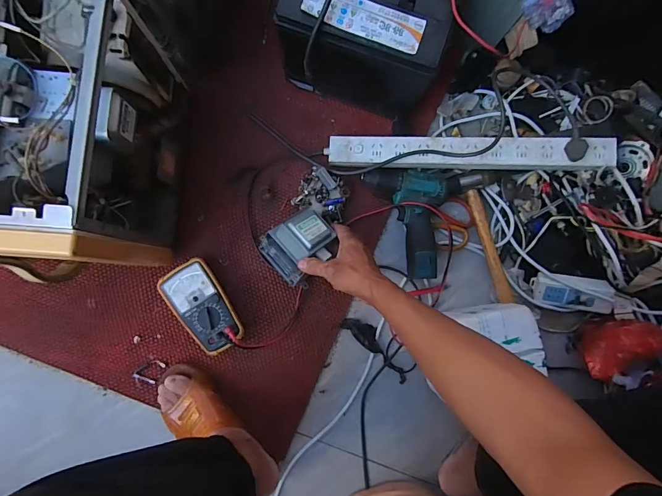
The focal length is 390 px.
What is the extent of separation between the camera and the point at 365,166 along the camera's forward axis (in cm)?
70.5

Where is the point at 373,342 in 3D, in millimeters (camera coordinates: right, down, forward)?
(78, 176, 714)

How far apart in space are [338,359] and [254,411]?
179mm

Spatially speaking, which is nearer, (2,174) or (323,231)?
(2,174)

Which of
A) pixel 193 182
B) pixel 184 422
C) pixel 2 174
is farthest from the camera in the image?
pixel 193 182

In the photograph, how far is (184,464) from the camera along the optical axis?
1.354ft

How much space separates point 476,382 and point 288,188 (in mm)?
481

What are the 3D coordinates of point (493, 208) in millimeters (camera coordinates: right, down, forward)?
(314, -77, 744)

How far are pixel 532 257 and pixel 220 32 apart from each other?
70.3cm

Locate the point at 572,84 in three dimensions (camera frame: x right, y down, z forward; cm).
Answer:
(44.5, -30.1, 70.9)

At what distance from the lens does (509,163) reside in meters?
0.68

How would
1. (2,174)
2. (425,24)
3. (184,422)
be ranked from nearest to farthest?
(2,174) < (425,24) < (184,422)

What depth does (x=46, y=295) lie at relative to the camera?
0.68 meters

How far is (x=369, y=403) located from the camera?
0.71 meters

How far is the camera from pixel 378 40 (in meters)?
0.56

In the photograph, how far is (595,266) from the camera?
0.71 meters

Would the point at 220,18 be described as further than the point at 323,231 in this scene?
Yes

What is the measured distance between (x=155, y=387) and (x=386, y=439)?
0.43m

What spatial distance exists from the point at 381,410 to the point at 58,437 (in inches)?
22.87

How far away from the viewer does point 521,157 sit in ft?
2.21

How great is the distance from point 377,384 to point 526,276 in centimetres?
34.9

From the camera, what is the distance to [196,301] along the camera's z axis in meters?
0.67

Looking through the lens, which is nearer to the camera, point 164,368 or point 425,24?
point 425,24
